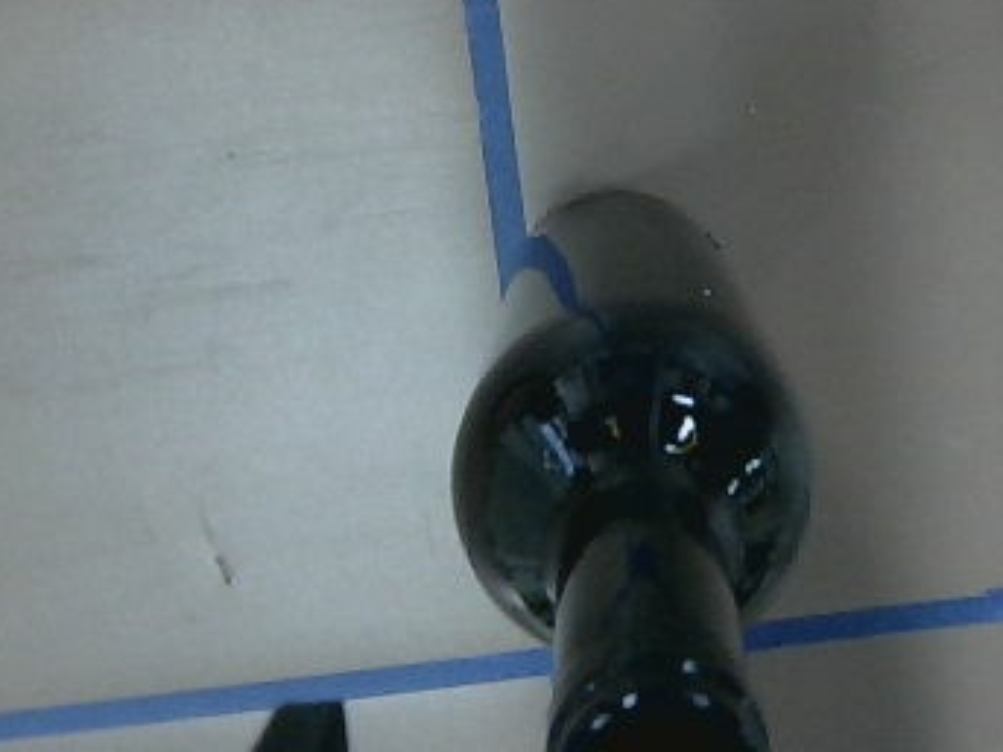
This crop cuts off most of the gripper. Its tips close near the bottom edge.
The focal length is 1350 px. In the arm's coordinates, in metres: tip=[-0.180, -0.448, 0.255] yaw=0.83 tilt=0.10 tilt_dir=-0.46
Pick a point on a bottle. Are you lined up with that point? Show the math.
Bottle: at (630, 463)
Going straight down, the gripper lands at: (736, 639)
Gap right in the picture ≈ -0.013 m
Gap up in the picture ≈ 0.001 m
Picture right, in the arm's axes = (cos(yaw), sin(yaw)) = (cos(0.83), sin(0.83)) = (0.675, 0.738)
Picture up, in the arm's axes = (-sin(yaw), cos(yaw)) = (-0.738, 0.675)
Move = gap right × picture right + gap up × picture up = -0.013 × (0.675, 0.738) + 0.001 × (-0.738, 0.675) = (-0.010, -0.009) m
Goal = tip + move = (-0.180, -0.448) + (-0.010, -0.009) = (-0.190, -0.457) m
Length of the move = √((-0.010)² + (-0.009)²) = 0.013 m
Lined up (within 0.02 m)? 0.013 < 0.02, so yes
